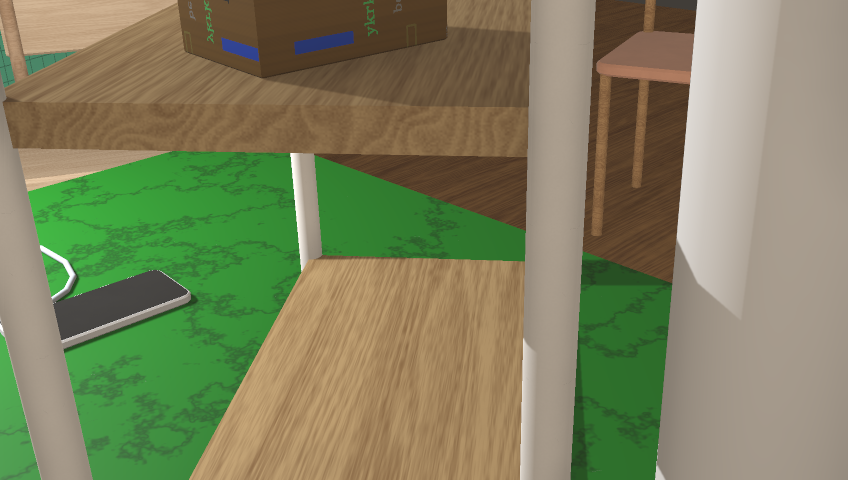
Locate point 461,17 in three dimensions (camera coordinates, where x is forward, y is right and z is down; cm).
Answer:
(45.3, 1.9, -11.2)

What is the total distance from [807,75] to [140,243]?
0.797m

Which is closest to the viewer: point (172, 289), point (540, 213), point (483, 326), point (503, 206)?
point (540, 213)

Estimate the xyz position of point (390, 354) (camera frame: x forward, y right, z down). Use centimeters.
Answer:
(67.7, -2.5, 8.6)

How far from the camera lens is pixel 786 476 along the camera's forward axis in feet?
0.851

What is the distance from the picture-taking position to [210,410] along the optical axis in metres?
0.649

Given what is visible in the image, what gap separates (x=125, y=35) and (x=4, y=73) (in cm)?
333.5

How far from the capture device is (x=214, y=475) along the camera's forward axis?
55.6 centimetres

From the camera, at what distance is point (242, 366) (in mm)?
701

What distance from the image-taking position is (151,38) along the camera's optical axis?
427mm

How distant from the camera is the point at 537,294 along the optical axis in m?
0.328

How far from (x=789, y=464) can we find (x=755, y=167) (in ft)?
0.294

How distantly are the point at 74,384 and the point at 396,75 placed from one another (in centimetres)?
45.3

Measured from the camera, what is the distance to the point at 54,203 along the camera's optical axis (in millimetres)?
1020

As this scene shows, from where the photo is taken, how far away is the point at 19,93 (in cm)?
34.2

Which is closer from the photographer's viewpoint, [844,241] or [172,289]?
[844,241]

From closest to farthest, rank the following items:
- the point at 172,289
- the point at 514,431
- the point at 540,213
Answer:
the point at 540,213
the point at 514,431
the point at 172,289

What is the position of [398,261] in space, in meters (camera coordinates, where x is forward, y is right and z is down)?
(0.821, -0.023, 0.020)

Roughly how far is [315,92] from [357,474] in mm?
297

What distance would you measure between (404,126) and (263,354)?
1.322 feet

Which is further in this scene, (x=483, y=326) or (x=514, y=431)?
(x=483, y=326)

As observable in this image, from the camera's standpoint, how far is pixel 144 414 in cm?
64.6

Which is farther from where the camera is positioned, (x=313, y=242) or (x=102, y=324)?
(x=313, y=242)
